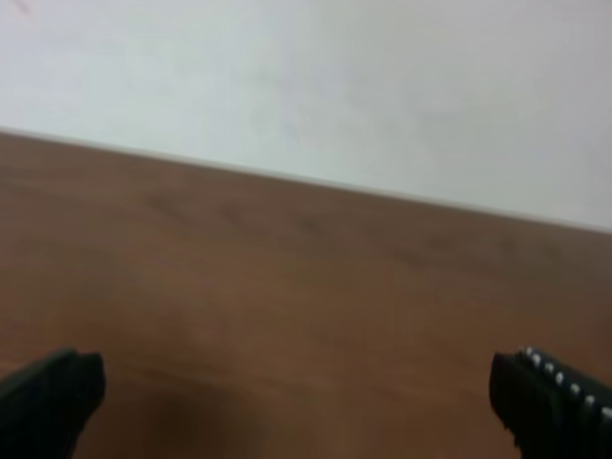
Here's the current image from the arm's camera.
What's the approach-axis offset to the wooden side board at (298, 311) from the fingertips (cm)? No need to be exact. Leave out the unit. 31
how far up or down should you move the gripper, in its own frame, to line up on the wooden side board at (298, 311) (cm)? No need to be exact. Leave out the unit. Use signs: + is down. 23
